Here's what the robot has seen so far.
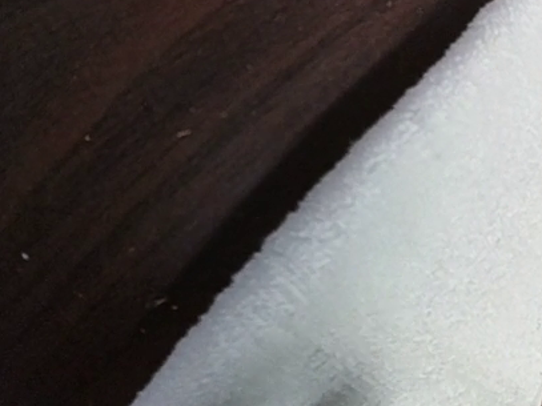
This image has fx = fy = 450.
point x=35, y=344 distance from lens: 84 mm
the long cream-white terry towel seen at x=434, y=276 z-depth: 113 mm
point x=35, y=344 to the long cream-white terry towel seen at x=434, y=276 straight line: 99 mm
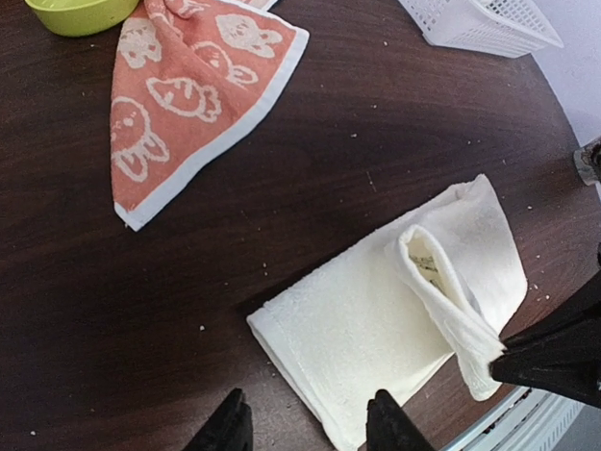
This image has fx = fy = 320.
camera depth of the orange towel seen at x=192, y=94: 219 mm
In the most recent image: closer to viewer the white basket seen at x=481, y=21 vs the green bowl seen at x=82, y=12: The green bowl
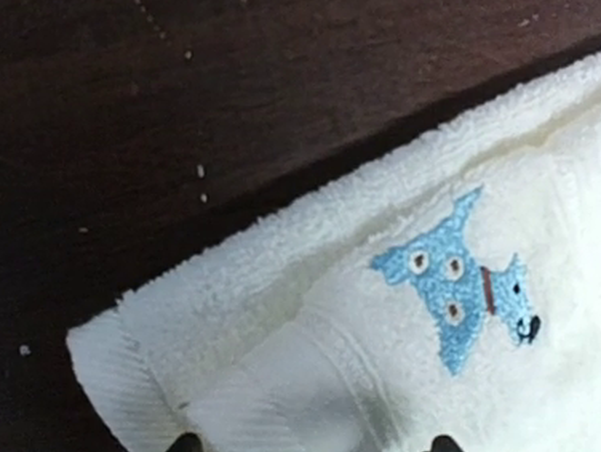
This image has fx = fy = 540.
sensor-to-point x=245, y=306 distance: 105 mm
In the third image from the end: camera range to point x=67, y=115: 85 mm
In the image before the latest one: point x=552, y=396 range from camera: 276 mm
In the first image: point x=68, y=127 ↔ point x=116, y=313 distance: 40 mm
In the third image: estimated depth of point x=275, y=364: 99 mm
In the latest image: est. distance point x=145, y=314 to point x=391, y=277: 50 mm
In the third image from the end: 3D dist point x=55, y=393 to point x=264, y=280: 54 mm
